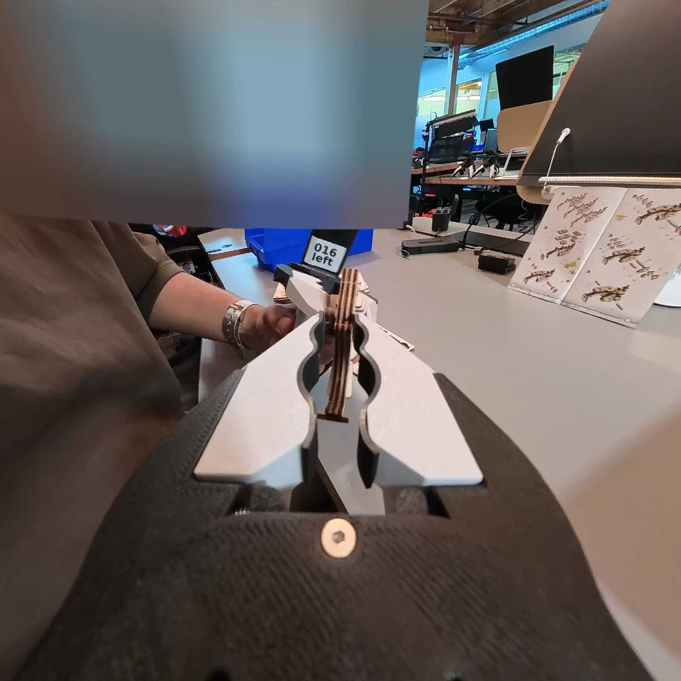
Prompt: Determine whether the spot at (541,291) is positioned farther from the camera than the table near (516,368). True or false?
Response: True.

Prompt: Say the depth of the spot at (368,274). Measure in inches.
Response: It's 24.0 inches away.

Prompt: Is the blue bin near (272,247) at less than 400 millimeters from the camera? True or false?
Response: False.

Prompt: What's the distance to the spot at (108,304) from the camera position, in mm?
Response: Its depth is about 252 millimeters.

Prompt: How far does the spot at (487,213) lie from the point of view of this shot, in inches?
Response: Its depth is about 85.5 inches.

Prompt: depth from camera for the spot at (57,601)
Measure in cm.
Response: I'd estimate 14.9 centimeters.

